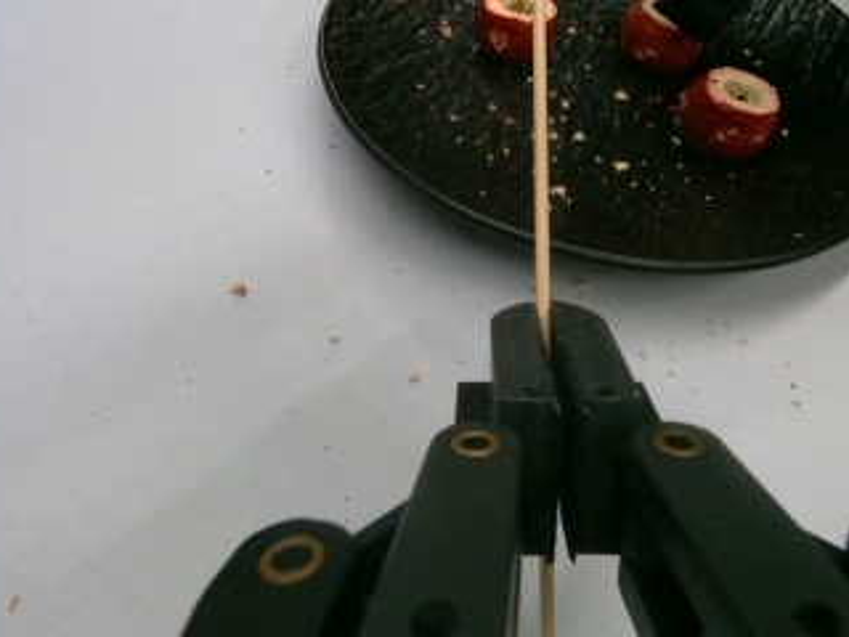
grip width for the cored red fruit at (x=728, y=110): 30 millimetres
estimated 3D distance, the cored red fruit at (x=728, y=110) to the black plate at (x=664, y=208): 39 millimetres
